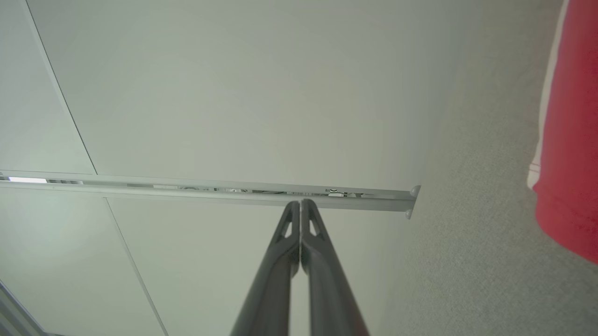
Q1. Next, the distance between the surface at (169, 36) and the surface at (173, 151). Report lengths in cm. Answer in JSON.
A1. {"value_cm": 29.9}

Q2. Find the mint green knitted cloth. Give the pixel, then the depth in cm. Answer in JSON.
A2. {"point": null, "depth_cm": null}

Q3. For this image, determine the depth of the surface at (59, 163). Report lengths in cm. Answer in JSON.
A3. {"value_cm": 73.0}

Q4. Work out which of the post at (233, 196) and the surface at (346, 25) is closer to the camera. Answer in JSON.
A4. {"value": "surface at (346, 25)"}

